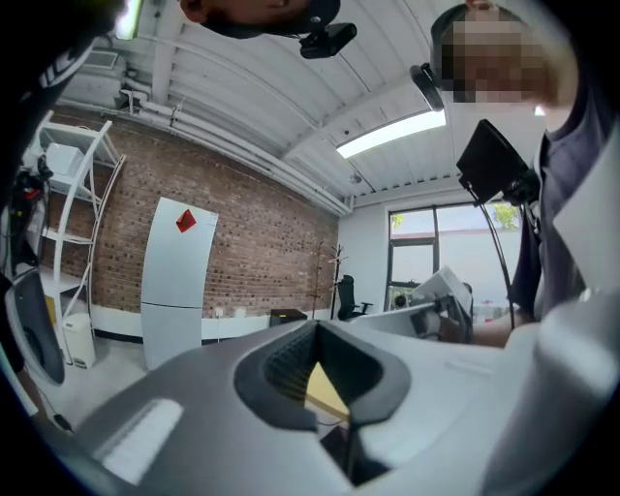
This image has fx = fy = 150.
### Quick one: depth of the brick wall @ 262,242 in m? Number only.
2.02

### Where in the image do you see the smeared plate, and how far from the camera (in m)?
smeared plate not visible

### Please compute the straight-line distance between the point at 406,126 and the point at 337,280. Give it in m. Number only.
2.56

